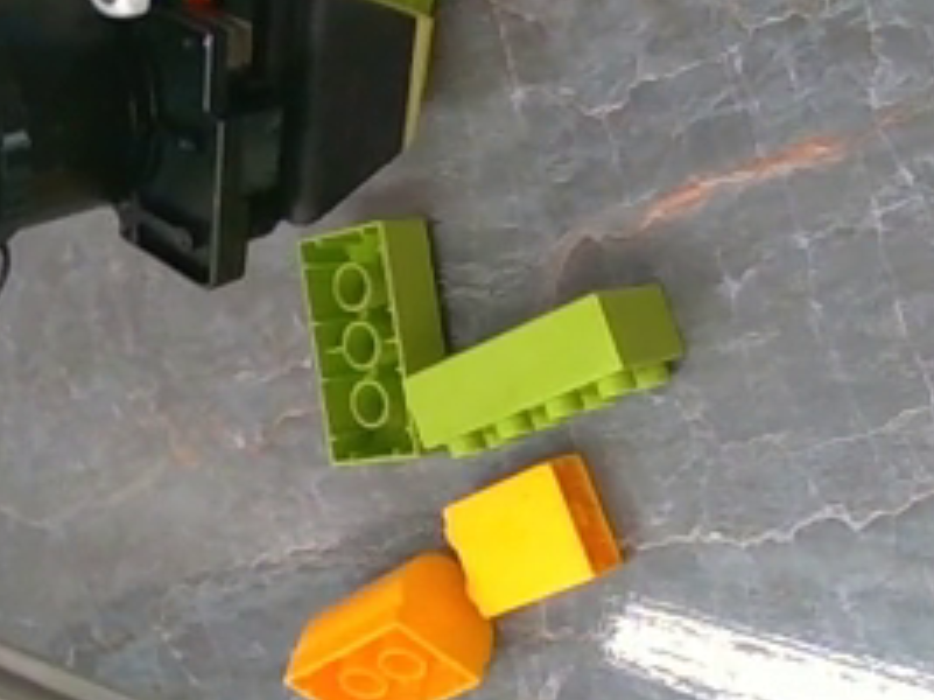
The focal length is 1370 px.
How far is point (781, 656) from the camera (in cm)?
32.9
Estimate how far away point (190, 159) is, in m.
0.294
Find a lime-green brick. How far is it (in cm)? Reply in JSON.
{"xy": [610, 344], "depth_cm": 31.5}
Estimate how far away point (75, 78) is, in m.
0.274
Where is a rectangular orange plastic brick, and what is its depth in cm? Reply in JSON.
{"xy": [400, 649], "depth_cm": 36.2}
